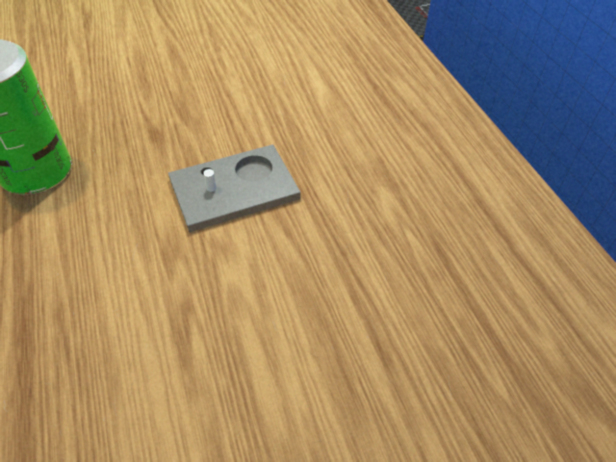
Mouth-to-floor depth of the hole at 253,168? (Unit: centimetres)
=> 0.8
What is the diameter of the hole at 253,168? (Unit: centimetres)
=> 3.5
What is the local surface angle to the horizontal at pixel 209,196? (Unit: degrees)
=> 1
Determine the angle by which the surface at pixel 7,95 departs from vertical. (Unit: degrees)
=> 0
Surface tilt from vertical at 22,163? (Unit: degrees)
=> 0
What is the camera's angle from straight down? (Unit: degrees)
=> 40
